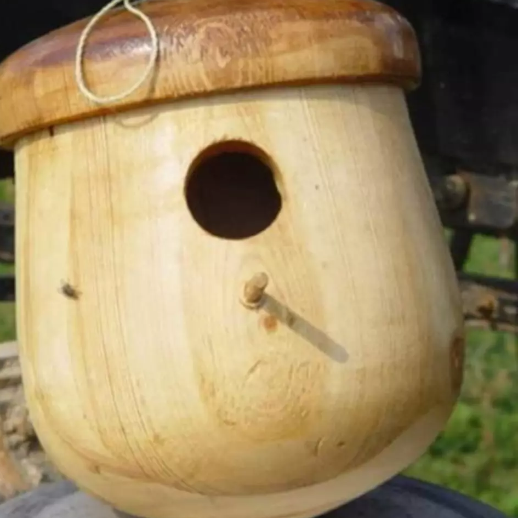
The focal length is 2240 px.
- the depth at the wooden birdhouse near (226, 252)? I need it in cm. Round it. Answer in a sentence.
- The wooden birdhouse near (226, 252) sits 78 centimeters from the camera.
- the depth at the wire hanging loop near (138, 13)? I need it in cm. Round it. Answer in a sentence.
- The wire hanging loop near (138, 13) sits 79 centimeters from the camera.
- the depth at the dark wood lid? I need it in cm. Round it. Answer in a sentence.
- The dark wood lid sits 77 centimeters from the camera.
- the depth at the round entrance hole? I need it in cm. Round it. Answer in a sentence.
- The round entrance hole sits 91 centimeters from the camera.
